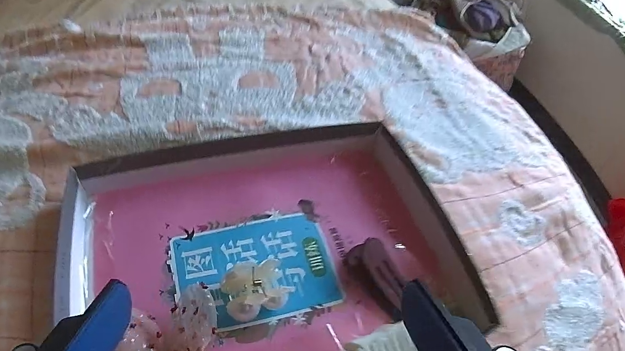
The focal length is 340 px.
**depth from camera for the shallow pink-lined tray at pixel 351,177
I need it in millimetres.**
Depth: 321 mm.

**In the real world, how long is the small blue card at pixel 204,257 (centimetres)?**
close to 12.2 cm

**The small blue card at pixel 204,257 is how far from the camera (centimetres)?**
Its depth is about 25.9 cm.

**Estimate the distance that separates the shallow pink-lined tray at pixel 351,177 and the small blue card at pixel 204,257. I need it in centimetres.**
Close to 15.9 cm.

